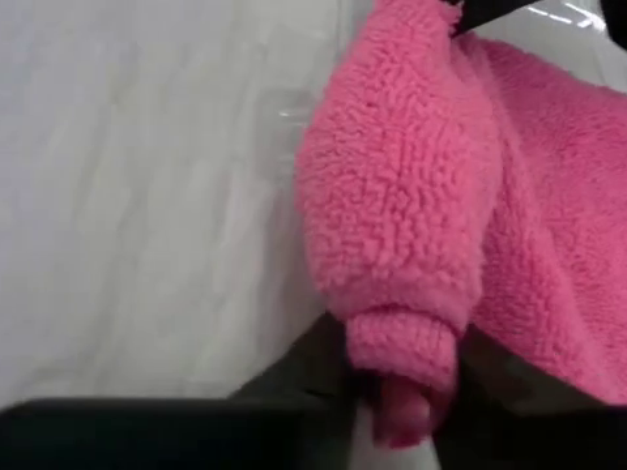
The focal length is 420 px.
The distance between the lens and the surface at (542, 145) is 16.0 centimeters.
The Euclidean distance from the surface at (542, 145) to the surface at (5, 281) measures 17.5 centimeters.
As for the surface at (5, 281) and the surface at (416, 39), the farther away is the surface at (416, 39).
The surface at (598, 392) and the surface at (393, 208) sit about 8.8 centimeters from each other.
